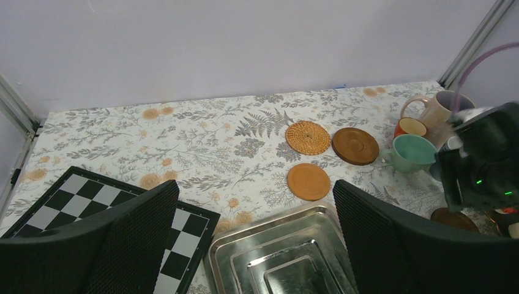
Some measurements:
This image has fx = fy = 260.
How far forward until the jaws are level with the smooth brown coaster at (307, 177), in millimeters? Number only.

229

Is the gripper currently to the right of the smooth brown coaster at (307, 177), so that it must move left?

No

